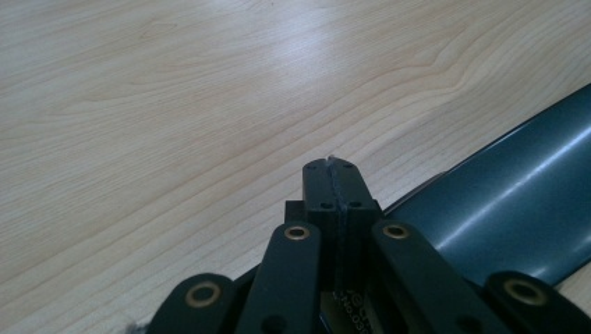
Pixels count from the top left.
Quick one: how much further out is point <135, 14> than point <328, 107>? I need it in millimeters. No need to be exact.
Just about 66 millimetres.
Quick one: how much further out is point <60, 279> than point <570, 317>? I need it in millimeters. No need to be exact.
Just about 95 millimetres.
How far does the camera sit from point <94, 294>? I need it in millimeters. No need to be exact.
The depth is 141 millimetres.
Report the point-to-point distance between point <262, 170> and point <570, 317>. I need it in millimeters. No need to be exact.
144 millimetres or so.
How far from the camera would you say point <41, 227> is? I need it in millimeters. No need to be exact.
The camera is 160 millimetres from point <41, 227>.
How far is point <262, 170> from where the picture was taken? I need it in millimeters. No need to be exact.
Around 177 millimetres.
